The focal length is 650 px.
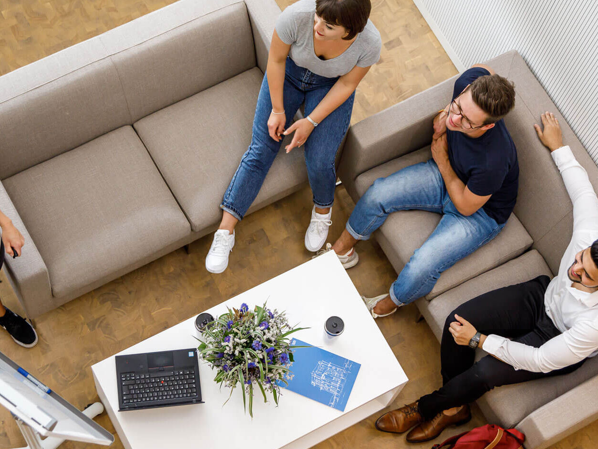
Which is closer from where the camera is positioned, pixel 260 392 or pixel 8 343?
pixel 260 392

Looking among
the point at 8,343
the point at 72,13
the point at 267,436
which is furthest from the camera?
the point at 72,13

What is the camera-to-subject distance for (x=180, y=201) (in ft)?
8.48

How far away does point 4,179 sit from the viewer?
8.30 ft

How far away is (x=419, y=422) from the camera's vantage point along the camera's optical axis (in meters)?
2.59

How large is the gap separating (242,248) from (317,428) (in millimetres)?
921

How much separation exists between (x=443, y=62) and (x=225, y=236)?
5.09 feet

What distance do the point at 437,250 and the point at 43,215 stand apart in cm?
151

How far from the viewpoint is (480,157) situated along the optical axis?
7.71 feet

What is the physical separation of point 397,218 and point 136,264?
1055 millimetres

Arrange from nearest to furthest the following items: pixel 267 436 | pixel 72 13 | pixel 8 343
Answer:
pixel 267 436
pixel 8 343
pixel 72 13

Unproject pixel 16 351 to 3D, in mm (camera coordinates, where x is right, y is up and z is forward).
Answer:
(-1143, -514, 2627)

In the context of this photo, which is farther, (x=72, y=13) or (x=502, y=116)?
(x=72, y=13)

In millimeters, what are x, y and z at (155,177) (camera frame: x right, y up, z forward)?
(-571, 186, 2601)

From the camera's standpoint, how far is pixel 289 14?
89.1 inches

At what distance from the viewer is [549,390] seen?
2387 millimetres

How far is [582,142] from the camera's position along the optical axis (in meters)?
2.61

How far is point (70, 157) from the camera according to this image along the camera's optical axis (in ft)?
8.51

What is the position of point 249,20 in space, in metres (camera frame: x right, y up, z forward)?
(-0.20, 0.82, 2.64)

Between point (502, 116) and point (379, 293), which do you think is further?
point (379, 293)

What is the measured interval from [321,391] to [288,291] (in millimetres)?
381

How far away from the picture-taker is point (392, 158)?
2.76 m

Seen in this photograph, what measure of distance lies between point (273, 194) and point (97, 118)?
0.75 meters
